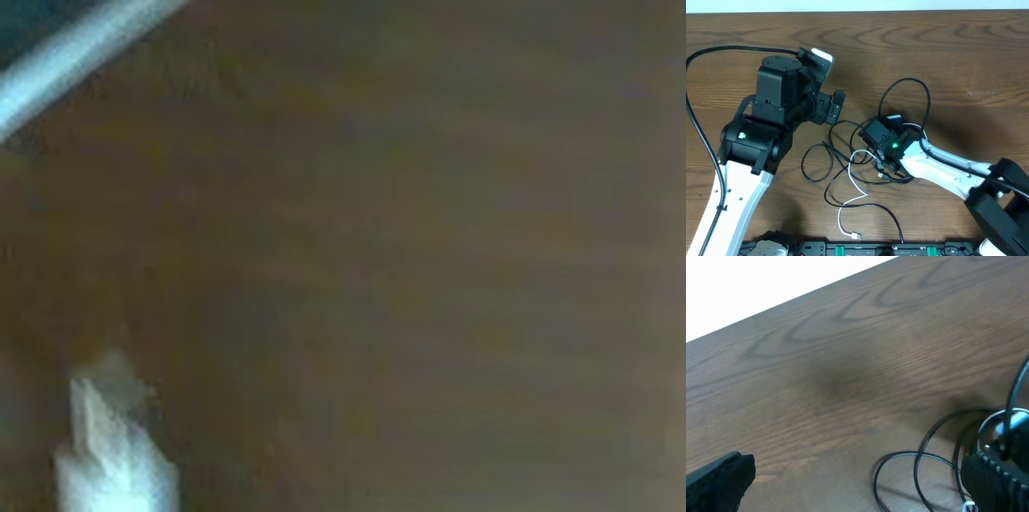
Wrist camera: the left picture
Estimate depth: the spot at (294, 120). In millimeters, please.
104 mm
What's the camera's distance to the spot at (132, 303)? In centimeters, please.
10.1 cm
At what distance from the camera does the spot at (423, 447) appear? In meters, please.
0.108 m
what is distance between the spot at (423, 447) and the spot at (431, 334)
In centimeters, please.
1.1 cm
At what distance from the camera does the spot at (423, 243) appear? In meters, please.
0.107 m
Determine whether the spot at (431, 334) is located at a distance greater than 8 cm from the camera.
yes
